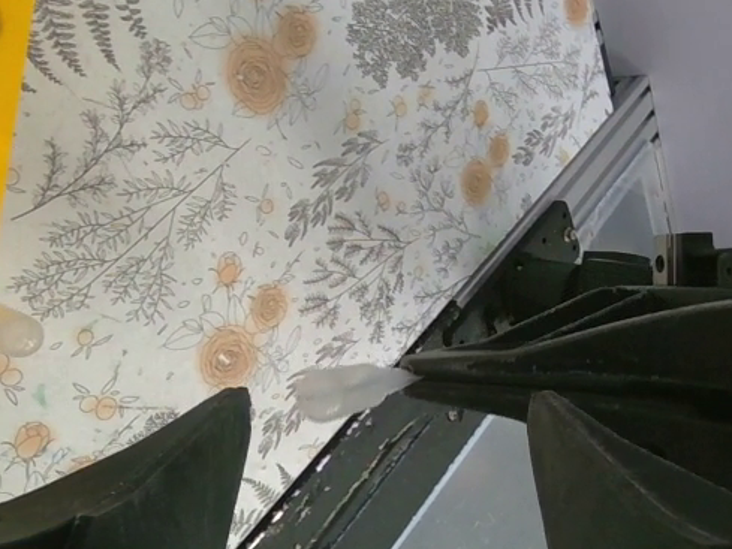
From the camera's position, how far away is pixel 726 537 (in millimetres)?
61

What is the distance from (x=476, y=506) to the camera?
1.967ft

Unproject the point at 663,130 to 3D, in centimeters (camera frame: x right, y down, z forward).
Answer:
(35.1, -16.9, 74.9)

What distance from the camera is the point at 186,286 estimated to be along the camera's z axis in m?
0.380

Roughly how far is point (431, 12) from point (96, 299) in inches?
12.43

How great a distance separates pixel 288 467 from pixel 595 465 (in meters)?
0.377

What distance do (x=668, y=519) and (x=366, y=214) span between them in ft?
1.326

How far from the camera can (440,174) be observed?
1.690 ft

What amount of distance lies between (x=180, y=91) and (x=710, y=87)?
0.576 metres

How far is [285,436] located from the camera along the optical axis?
1.445ft

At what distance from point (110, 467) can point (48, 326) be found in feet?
0.876

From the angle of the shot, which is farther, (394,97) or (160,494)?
(394,97)

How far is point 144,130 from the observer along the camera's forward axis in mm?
354

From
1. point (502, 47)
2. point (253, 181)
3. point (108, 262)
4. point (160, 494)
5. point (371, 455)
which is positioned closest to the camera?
point (160, 494)

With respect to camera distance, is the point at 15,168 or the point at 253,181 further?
the point at 253,181

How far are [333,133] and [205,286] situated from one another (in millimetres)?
135

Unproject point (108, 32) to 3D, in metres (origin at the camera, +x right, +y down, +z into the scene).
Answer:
(-0.129, -0.122, 0.337)

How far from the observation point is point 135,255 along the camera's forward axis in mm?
359

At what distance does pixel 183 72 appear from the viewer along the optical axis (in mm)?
365

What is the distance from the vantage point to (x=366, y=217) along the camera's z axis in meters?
0.466

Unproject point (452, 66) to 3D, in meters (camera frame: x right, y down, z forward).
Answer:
(0.068, -0.162, 0.509)

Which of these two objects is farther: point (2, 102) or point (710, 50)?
point (710, 50)

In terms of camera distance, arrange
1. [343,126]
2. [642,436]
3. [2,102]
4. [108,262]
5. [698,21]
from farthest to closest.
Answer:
[698,21]
[343,126]
[108,262]
[2,102]
[642,436]
